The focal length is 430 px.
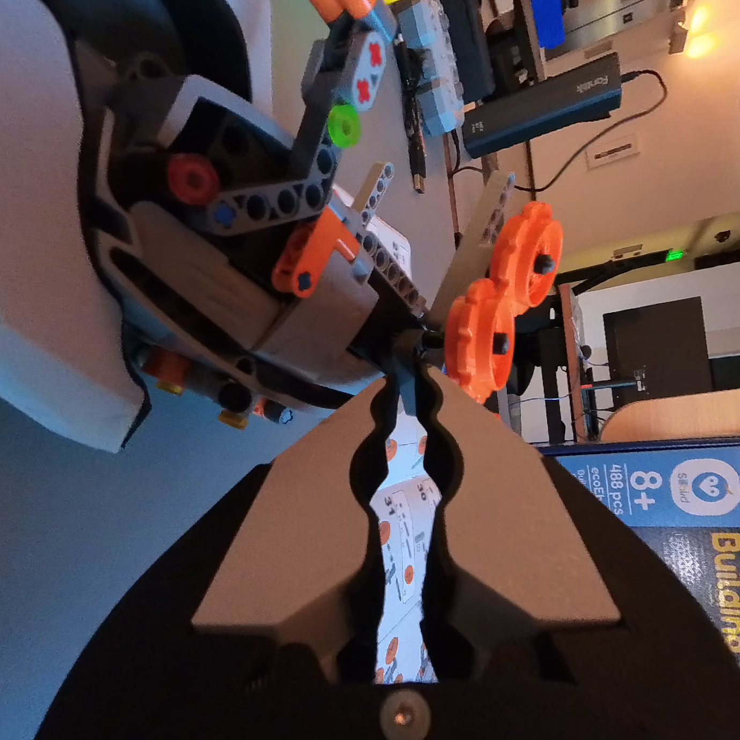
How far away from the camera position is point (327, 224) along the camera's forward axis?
0.11 meters

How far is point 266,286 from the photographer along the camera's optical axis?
109 millimetres

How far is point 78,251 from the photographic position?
0.249 ft

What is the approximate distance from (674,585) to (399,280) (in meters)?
0.12

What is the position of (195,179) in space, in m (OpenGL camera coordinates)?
(-0.029, 0.032, -0.082)

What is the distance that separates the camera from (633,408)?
1.309ft

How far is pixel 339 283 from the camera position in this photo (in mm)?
119

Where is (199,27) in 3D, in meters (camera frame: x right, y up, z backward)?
(-0.036, 0.073, -0.108)

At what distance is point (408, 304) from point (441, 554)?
100 mm

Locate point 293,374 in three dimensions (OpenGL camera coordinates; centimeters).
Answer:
(-2.1, -0.2, -12.6)

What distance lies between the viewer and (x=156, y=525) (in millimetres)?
142

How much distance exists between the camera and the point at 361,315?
13.0cm

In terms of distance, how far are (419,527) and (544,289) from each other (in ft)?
0.62

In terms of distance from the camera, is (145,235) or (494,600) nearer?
(494,600)

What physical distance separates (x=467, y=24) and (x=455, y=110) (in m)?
0.09

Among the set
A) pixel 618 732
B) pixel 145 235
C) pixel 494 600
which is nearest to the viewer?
pixel 618 732

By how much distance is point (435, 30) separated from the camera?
0.39 metres

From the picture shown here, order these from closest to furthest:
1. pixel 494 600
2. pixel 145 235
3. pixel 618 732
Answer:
pixel 618 732 → pixel 494 600 → pixel 145 235

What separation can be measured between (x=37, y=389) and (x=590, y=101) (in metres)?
0.60

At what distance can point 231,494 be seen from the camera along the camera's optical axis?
0.289ft

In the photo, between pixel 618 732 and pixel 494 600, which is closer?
pixel 618 732
